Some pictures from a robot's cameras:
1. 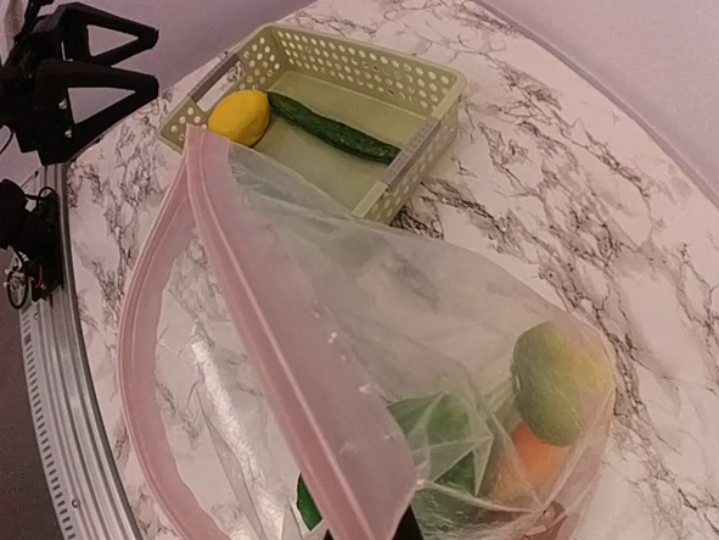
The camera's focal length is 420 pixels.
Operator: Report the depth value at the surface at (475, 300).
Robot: The z-distance from the camera to the surface at (475, 300) is 14.2 inches.
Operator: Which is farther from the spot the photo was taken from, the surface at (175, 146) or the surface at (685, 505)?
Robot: As for the surface at (175, 146) and the surface at (685, 505), the farther away is the surface at (175, 146).
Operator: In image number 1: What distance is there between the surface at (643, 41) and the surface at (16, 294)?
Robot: The direct distance between the surface at (643, 41) and the surface at (16, 294) works out to 36.4 inches.
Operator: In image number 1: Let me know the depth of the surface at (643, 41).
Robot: The surface at (643, 41) lies at roughly 13.2 inches from the camera.
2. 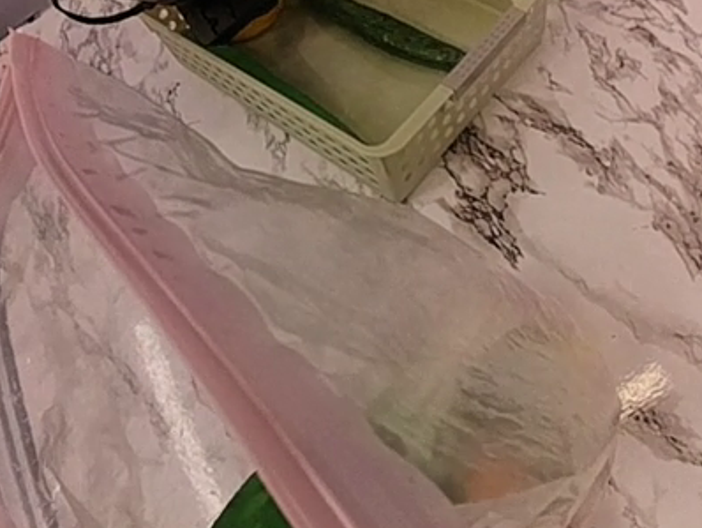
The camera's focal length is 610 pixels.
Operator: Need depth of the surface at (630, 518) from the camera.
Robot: The camera sees the surface at (630, 518) at a depth of 12.4 inches.
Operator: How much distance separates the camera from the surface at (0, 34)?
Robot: Measured from the camera, the surface at (0, 34) is 27.8 inches away.
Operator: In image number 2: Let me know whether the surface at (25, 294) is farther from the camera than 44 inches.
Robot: nope
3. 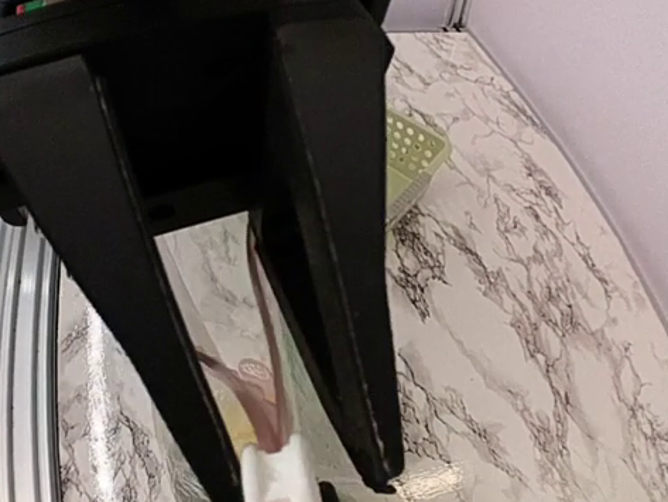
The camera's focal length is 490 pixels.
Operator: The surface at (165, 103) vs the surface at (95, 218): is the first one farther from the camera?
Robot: yep
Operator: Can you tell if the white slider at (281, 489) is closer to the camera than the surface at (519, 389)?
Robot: yep
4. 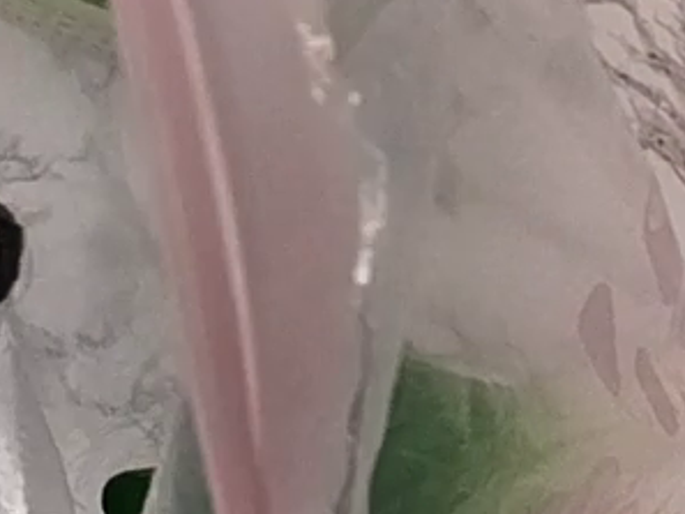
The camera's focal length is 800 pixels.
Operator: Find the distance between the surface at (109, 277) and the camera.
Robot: From where the picture was taken, the surface at (109, 277) is about 14.9 inches away.
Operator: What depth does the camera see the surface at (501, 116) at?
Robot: Looking through the camera, the surface at (501, 116) is about 14.4 inches away.
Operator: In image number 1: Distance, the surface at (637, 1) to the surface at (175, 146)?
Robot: Measured point to point, the surface at (637, 1) and the surface at (175, 146) are 20.9 inches apart.
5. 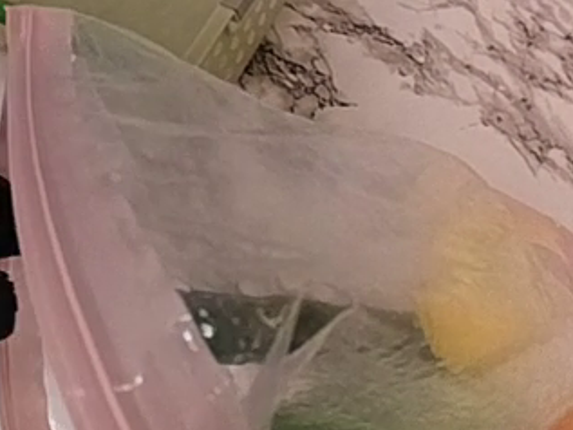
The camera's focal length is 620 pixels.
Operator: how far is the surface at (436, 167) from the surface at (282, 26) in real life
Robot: The straight-line distance between the surface at (282, 26) and the surface at (436, 167) is 5.6 inches.
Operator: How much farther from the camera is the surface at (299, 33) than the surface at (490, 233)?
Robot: Subtracting the depth of the surface at (490, 233) from that of the surface at (299, 33) gives 2.5 inches.
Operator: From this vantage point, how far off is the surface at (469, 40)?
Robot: The distance from the camera to the surface at (469, 40) is 15.0 inches.
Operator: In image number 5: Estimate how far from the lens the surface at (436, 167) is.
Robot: The scene depth at the surface at (436, 167) is 13.9 inches.
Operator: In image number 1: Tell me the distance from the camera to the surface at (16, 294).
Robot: From the lens, the surface at (16, 294) is about 20.4 inches away.
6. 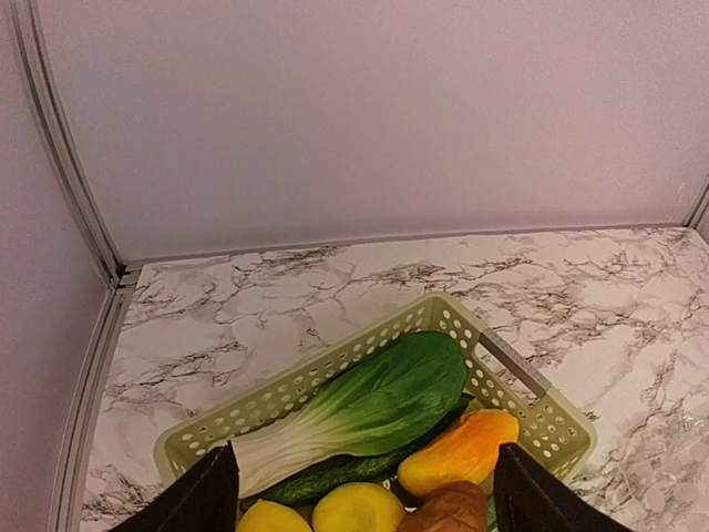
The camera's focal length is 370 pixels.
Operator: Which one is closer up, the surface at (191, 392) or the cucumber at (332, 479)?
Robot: Of the surface at (191, 392) and the cucumber at (332, 479), the shallower in depth is the cucumber at (332, 479).
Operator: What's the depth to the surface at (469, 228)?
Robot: The distance from the camera to the surface at (469, 228) is 22.6 inches.
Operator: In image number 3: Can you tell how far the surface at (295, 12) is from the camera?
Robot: The distance from the camera to the surface at (295, 12) is 2.9 inches.
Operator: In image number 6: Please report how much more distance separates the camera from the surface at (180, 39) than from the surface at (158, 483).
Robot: The range offset of the surface at (180, 39) beyond the surface at (158, 483) is 2.1 inches.
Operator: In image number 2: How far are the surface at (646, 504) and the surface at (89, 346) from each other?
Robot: The straight-line distance between the surface at (646, 504) and the surface at (89, 346) is 16.0 inches.
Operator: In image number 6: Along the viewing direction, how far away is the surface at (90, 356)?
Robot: The distance from the camera to the surface at (90, 356) is 15.4 inches.
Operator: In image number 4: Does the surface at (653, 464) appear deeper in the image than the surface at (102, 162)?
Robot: nope
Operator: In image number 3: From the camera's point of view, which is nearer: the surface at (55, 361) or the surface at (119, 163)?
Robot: Between the surface at (55, 361) and the surface at (119, 163), the lens is nearest to the surface at (119, 163).
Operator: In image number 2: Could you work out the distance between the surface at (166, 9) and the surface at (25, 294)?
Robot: The straight-line distance between the surface at (166, 9) and the surface at (25, 294) is 10.7 inches.
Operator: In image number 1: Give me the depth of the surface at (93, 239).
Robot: Measured from the camera, the surface at (93, 239) is 20.2 inches away.
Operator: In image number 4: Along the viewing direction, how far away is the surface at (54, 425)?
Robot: In camera coordinates, the surface at (54, 425) has a depth of 14.0 inches.
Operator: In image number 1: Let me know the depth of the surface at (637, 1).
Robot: The scene depth at the surface at (637, 1) is 12.1 inches.
